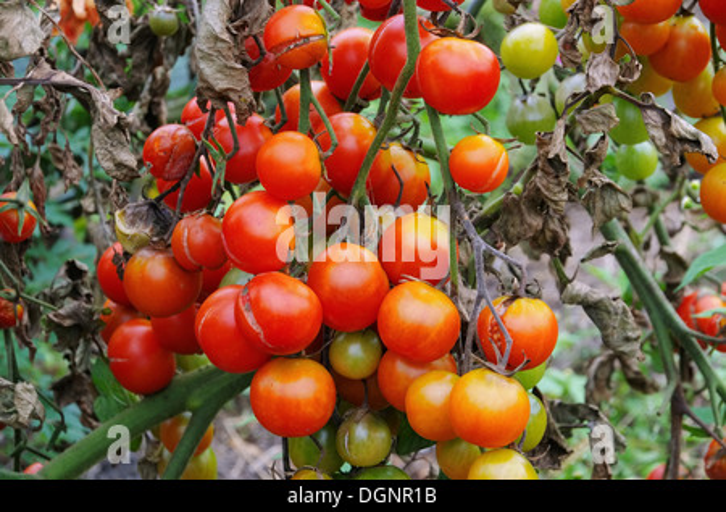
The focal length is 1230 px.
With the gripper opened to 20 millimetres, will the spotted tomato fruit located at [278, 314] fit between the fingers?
nope
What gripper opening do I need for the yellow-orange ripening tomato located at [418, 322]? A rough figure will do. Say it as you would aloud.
thirty-three millimetres
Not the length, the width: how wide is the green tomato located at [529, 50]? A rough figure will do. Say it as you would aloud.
twenty-nine millimetres
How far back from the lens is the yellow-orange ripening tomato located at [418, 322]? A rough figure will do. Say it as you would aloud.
four hundred seventy-four millimetres
